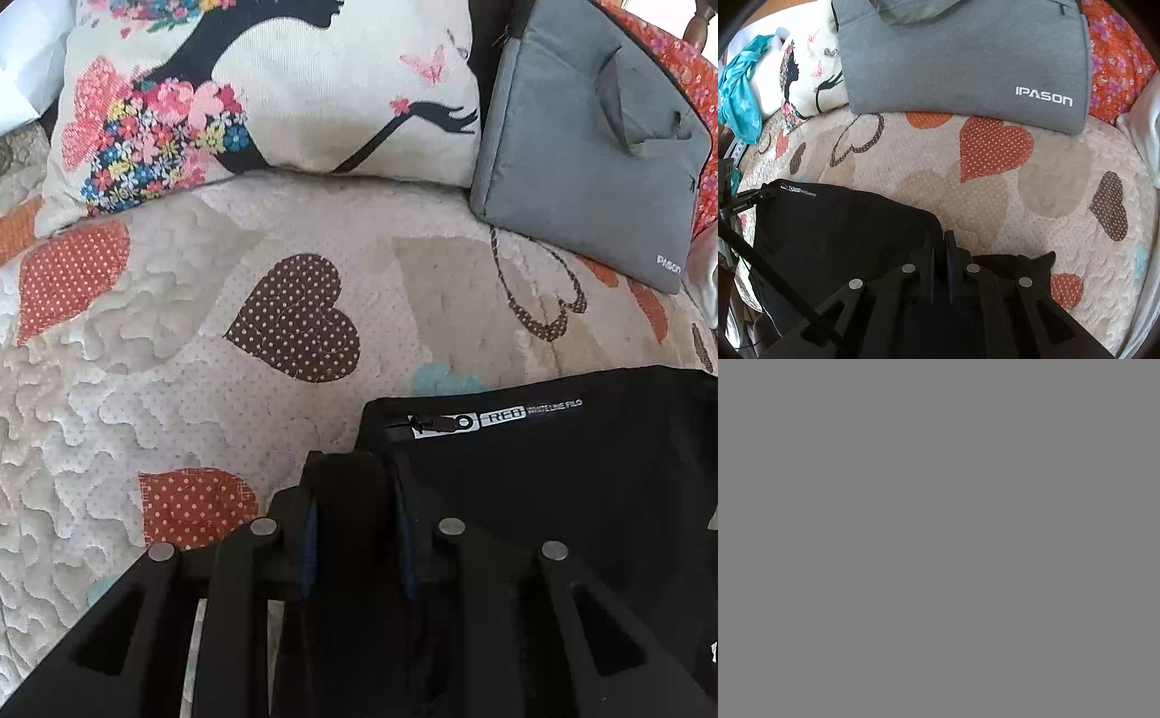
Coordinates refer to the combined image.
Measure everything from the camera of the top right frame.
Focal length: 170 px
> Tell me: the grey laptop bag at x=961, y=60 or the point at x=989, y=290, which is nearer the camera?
The point at x=989, y=290
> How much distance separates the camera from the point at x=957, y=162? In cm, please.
Roughly 17.5 cm
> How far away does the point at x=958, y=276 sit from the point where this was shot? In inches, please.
Roughly 3.0 in
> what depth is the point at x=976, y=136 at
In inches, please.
Roughly 7.2 in
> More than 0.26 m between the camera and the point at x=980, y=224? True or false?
False
